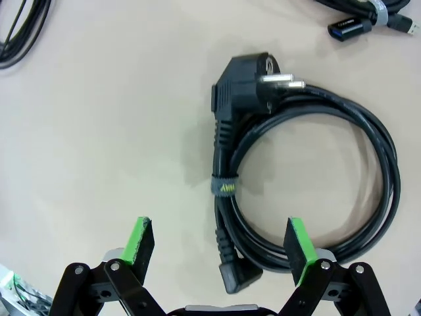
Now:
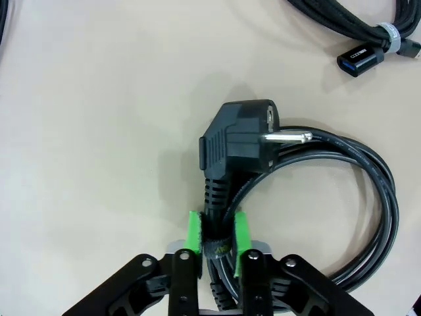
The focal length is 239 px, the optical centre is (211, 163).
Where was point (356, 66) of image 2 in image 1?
[342, 33]
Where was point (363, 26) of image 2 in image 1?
[349, 0]
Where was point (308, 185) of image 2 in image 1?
[307, 142]
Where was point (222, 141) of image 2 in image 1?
[225, 86]
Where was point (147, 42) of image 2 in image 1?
[170, 16]
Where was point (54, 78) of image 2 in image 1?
[92, 44]
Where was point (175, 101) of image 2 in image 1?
[191, 61]
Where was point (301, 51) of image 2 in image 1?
[297, 22]
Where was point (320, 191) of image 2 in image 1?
[320, 149]
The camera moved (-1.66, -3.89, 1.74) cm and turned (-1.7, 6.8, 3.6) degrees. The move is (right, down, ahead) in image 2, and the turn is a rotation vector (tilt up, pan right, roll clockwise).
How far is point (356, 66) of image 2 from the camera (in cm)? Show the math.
Same point in image 1: (342, 33)
Lens distortion: too large to triangulate
Depth by eye ≈ 11.1 cm
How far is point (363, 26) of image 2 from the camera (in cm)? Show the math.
Same point in image 1: (349, 0)
Lens distortion: too large to triangulate
Depth by eye ≈ 10.1 cm
